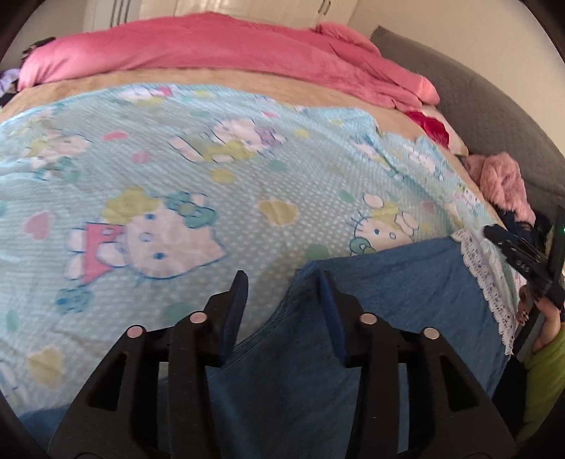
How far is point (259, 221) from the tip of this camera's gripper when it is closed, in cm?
5.6

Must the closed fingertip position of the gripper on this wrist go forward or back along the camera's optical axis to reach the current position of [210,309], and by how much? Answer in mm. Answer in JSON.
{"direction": "back", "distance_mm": 49}

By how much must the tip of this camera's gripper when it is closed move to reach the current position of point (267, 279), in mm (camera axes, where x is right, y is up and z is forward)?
(-9, -1, 10)

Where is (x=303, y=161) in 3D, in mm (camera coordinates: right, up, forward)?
(23, 71, 235)

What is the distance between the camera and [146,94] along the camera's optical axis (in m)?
0.245

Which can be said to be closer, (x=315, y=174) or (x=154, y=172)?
(x=154, y=172)

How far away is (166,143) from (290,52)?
0.536 m

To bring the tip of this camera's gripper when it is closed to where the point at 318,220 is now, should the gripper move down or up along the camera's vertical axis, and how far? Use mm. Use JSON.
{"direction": "up", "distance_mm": 39}

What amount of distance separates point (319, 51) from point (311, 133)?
543 mm

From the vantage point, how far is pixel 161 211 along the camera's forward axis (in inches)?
5.68

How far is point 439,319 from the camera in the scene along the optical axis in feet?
0.474

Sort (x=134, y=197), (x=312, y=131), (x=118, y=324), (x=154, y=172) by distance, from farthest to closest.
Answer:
(x=312, y=131), (x=154, y=172), (x=134, y=197), (x=118, y=324)

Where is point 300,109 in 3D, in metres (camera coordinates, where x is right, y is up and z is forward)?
(0.031, 0.200, 0.340)

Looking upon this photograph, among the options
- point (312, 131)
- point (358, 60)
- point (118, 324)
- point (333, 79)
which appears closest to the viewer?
point (118, 324)

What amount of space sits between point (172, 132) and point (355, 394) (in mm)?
283

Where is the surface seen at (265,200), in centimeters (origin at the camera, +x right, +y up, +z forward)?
(-1.5, 2.1, 18.3)

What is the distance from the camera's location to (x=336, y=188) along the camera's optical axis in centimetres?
22.2

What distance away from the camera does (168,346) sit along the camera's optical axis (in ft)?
0.209

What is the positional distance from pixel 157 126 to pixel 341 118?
0.309 meters

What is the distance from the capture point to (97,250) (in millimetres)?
107

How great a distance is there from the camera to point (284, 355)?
0.100 meters

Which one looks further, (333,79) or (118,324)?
(333,79)

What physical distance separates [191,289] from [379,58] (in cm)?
120.4

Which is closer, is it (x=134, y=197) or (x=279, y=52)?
(x=134, y=197)

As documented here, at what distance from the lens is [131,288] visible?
4.12 inches

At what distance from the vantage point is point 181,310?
0.110 m

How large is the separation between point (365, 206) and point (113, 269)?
0.235m
